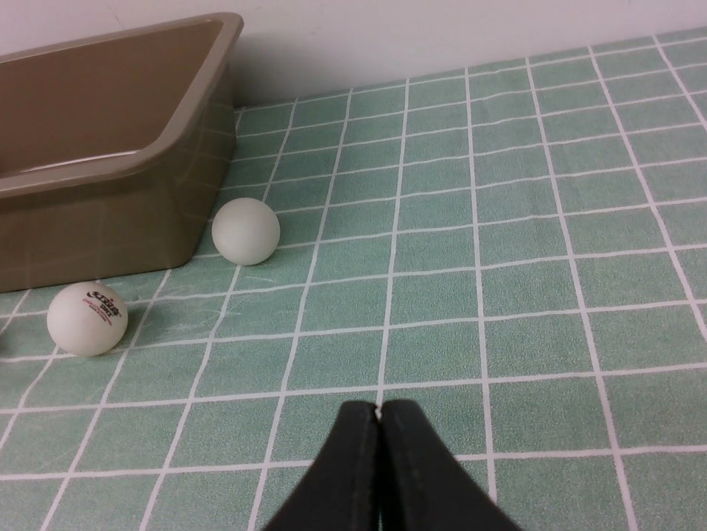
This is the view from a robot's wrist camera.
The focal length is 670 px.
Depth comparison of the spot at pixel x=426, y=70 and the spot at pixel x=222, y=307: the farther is the spot at pixel x=426, y=70.
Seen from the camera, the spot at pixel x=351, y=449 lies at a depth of 4 inches.
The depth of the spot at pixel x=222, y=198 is 19 inches.
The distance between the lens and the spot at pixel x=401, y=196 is 17 inches.
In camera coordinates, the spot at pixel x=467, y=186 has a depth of 16 inches.
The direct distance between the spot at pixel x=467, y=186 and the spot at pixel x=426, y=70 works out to 7 inches.
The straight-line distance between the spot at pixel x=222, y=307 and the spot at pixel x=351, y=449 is 11 inches.
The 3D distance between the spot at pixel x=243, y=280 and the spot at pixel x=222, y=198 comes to 4 inches.
